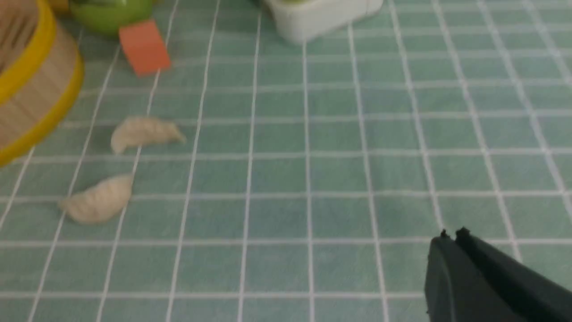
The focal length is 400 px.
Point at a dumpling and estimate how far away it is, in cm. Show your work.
Position in the image: (94, 205)
Opposite edges: (94, 186), (109, 218)
Span in the image = sqrt((109 - 94)^2 + (218 - 186)^2) = 35 px
Actual span ≈ 2.8 cm
Depth = focal length * actual span / span in the image = 400 * 2.8 / 35 = 32.0 cm
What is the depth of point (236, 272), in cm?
28.8
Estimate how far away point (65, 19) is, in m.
0.456
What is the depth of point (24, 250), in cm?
30.7
